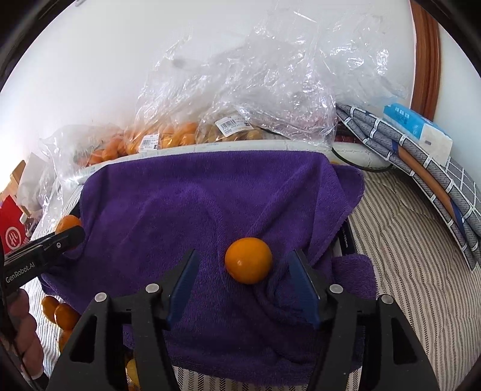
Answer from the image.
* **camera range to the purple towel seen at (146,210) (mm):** 200
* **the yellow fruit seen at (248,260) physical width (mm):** 33
